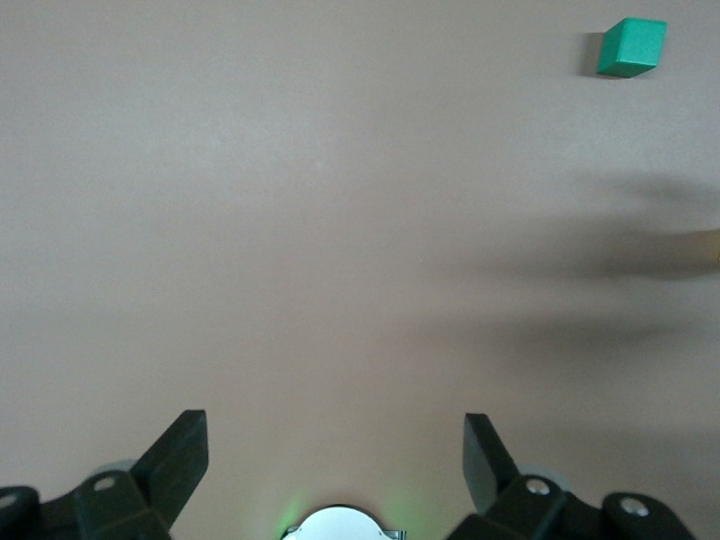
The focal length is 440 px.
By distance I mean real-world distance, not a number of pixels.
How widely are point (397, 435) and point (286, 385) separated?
186 mm

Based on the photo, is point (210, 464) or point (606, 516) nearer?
point (606, 516)

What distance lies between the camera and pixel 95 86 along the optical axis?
22.75 inches

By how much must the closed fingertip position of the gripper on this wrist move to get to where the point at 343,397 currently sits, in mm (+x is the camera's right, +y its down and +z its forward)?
(-19, 122, 489)

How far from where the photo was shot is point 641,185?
0.58m

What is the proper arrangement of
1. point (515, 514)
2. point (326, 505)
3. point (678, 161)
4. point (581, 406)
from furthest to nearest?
point (326, 505), point (581, 406), point (678, 161), point (515, 514)

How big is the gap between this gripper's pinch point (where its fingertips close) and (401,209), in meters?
0.46

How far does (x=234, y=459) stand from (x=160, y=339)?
0.726 feet

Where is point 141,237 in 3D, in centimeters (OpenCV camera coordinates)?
(-31.6, -5.2, 61.6)

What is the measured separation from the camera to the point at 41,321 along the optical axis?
645 millimetres

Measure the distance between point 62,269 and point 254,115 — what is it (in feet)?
1.19

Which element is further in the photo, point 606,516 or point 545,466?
point 545,466

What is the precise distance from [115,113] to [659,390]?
0.87 meters

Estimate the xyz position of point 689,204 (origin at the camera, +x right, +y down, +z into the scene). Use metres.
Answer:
(0.441, -0.096, 0.585)

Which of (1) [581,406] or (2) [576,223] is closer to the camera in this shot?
(2) [576,223]

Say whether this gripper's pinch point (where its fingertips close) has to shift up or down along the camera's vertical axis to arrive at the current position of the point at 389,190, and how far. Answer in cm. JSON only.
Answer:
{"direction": "up", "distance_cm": 17.6}

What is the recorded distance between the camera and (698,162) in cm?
57.5

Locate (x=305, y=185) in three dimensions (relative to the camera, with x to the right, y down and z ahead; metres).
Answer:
(-0.079, -0.122, 0.594)

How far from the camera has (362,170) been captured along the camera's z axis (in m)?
0.59

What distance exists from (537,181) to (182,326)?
54.2cm

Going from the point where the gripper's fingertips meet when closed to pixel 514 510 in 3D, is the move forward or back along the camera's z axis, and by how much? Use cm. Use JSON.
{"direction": "back", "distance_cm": 6.8}

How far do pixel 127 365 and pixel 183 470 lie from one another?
1.997ft

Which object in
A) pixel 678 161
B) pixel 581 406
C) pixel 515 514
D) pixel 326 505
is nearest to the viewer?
pixel 515 514

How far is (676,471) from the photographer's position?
0.66m

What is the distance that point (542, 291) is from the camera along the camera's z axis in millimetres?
613

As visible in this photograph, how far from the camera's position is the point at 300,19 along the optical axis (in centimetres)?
55.4

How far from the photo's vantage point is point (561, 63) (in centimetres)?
55.5
